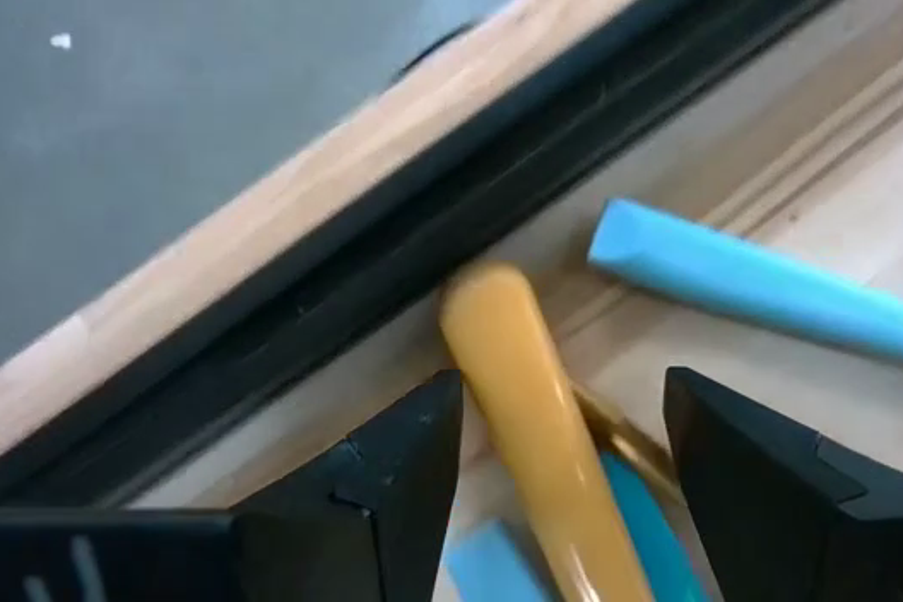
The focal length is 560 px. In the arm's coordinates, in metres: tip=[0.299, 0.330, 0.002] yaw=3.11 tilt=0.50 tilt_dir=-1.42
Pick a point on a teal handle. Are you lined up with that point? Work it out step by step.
Teal handle: at (652, 525)
Where the gripper would land: (569, 395)
Gap right in the image ≈ 0.016 m
Gap up in the image ≈ -0.026 m
Image right, in the arm's axes = (cos(yaw), sin(yaw)) = (cos(3.11), sin(3.11)) = (-1.000, 0.032)
Image up, in the arm's axes = (-sin(yaw), cos(yaw)) = (-0.032, -1.000)
Move = gap right × image right + gap up × image up = 0.016 × (-1.000, 0.032) + (-0.026) × (-0.032, -1.000) = (-0.015, 0.027) m
Target = tip + move = (0.299, 0.330) + (-0.015, 0.027) = (0.284, 0.357) m
Length of the move = √((-0.015)² + 0.027²) = 0.031 m
Lined up (within 0.02 m)? 0.031 ≥ 0.02, so no
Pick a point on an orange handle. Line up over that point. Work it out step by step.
Orange handle: at (522, 414)
Where the gripper would land: (569, 395)
Gap right in the image ≈ -0.009 m
Gap up in the image ≈ -0.004 m
Image right, in the arm's axes = (cos(yaw), sin(yaw)) = (cos(3.11), sin(3.11)) = (-1.000, 0.032)
Image up, in the arm's axes = (-sin(yaw), cos(yaw)) = (-0.032, -1.000)
Move = gap right × image right + gap up × image up = -0.009 × (-1.000, 0.032) + (-0.004) × (-0.032, -1.000) = (0.009, 0.004) m
Target = tip + move = (0.299, 0.330) + (0.009, 0.004) = (0.308, 0.334) m
Length of the move = √(0.009² + 0.004²) = 0.010 m
Lined up before the move (within 0.02 m)? 0.010 < 0.02, so yes
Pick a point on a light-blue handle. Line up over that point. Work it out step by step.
Light-blue handle: at (804, 298)
Where the gripper would land: (569, 395)
Gap right in the image ≈ 0.045 m
Gap up in the image ≈ 0.017 m
Image right, in the arm's axes = (cos(yaw), sin(yaw)) = (cos(3.11), sin(3.11)) = (-1.000, 0.032)
Image up, in the arm's axes = (-sin(yaw), cos(yaw)) = (-0.032, -1.000)
Move = gap right × image right + gap up × image up = 0.045 × (-1.000, 0.032) + 0.017 × (-0.032, -1.000) = (-0.046, -0.016) m
Target = tip + move = (0.299, 0.330) + (-0.046, -0.016) = (0.253, 0.314) m
Length of the move = √((-0.046)² + (-0.016)²) = 0.049 m
Lined up before the move (within 0.02 m)? 0.049 ≥ 0.02, so no
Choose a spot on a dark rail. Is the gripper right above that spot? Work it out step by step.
Dark rail: at (395, 295)
Where the gripper would land: (569, 395)
Gap right in the image ≈ -0.035 m
Gap up in the image ≈ 0.020 m
Image right, in the arm's axes = (cos(yaw), sin(yaw)) = (cos(3.11), sin(3.11)) = (-1.000, 0.032)
Image up, in the arm's axes = (-sin(yaw), cos(yaw)) = (-0.032, -1.000)
Move = gap right × image right + gap up × image up = -0.035 × (-1.000, 0.032) + 0.020 × (-0.032, -1.000) = (0.034, -0.021) m
Target = tip + move = (0.299, 0.330) + (0.034, -0.021) = (0.333, 0.309) m
Length of the move = √(0.034² + (-0.021)²) = 0.040 m
Lined up (within 0.02 m)? 0.040 ≥ 0.02, so no
